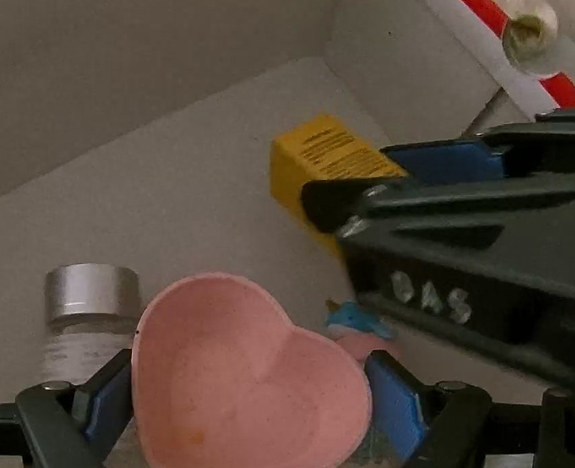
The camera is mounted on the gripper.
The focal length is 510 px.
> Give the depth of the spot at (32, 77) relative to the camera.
0.166 metres.
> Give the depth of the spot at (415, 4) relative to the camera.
0.203 metres.
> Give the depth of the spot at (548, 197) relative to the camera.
0.095 metres.
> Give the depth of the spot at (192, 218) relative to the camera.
0.225 metres.
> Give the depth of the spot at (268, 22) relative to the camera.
0.228 metres.
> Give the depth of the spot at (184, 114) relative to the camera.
0.246 metres.
